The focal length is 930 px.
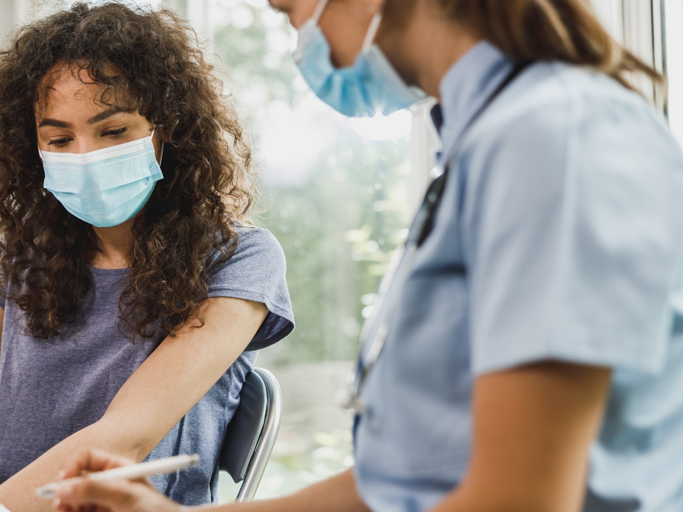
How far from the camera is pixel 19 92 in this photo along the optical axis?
1.42 metres

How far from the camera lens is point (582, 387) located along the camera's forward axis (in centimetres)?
59

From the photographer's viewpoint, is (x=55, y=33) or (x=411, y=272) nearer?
(x=411, y=272)

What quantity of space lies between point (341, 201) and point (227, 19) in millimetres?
693

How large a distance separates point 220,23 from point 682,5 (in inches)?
55.3

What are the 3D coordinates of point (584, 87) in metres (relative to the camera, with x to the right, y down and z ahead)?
(0.17, -0.12, 0.65)

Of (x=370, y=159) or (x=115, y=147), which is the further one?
(x=370, y=159)

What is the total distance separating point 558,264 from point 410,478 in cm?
21

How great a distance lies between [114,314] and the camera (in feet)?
4.39

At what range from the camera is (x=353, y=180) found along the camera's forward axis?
6.77ft

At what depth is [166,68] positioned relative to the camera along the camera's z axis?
1.38m

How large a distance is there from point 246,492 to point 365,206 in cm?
90

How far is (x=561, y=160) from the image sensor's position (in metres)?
0.60

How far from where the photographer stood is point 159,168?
1.37 meters

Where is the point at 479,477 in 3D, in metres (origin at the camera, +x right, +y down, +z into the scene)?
(0.09, 0.14, 0.59)

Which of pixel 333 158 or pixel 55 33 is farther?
pixel 333 158

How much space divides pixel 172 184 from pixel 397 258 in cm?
70

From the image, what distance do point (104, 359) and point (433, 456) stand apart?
75cm

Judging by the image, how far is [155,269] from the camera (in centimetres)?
128

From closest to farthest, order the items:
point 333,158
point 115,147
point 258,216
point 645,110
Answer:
1. point 645,110
2. point 115,147
3. point 258,216
4. point 333,158

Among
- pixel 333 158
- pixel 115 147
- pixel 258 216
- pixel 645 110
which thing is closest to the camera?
pixel 645 110

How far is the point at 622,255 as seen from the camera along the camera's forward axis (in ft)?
1.95

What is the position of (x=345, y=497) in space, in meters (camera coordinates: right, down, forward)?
(0.00, 0.22, 0.86)
